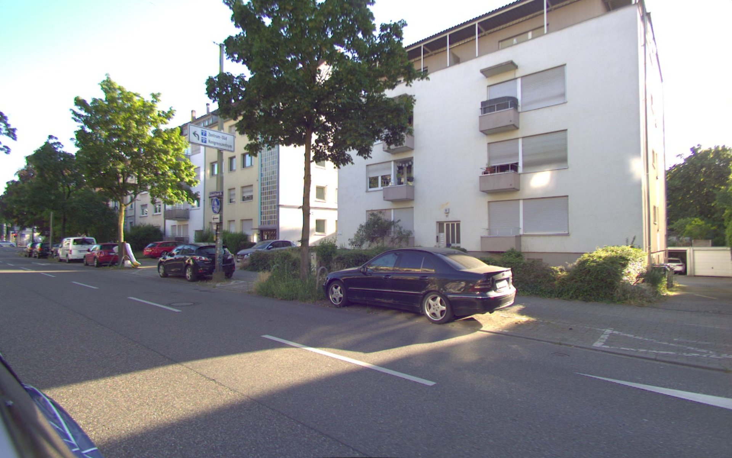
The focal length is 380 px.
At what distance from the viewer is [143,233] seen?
41.2 metres

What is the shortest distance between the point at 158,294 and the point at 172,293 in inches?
14.1

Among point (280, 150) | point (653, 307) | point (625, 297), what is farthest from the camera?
point (280, 150)

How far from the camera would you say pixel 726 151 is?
5209 cm

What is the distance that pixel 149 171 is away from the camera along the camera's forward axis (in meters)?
22.9

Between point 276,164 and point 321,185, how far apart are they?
444 centimetres

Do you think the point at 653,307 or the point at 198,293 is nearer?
the point at 653,307

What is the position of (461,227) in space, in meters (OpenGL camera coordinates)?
(5.18, 0.01, -19.49)

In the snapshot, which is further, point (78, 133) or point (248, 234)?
point (248, 234)

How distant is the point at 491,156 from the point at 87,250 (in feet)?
80.8

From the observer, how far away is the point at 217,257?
561 inches

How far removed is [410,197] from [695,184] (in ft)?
184

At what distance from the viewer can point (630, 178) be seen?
585 inches

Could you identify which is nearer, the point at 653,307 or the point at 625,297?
the point at 653,307

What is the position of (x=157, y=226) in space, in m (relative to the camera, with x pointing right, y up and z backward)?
(-22.46, 0.12, -42.07)

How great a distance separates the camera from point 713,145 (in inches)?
2157

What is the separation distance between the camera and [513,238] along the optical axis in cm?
1706

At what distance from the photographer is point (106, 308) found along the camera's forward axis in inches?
314

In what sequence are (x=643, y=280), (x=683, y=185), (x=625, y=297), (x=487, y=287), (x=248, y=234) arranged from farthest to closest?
1. (x=683, y=185)
2. (x=248, y=234)
3. (x=643, y=280)
4. (x=625, y=297)
5. (x=487, y=287)

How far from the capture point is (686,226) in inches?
1410

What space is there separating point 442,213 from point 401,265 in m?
12.9

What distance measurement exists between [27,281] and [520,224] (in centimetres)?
2000

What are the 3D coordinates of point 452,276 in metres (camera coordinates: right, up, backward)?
(1.70, -0.87, -7.02)
